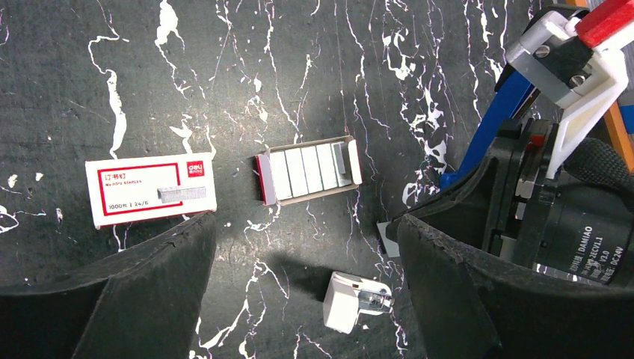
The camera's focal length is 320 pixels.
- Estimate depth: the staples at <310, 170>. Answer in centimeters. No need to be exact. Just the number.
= 25
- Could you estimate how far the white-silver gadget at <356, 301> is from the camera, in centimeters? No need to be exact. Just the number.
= 19
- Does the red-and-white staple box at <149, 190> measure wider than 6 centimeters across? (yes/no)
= no
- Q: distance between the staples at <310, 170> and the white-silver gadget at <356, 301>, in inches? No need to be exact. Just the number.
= 4
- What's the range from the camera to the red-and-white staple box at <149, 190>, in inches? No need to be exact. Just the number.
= 8
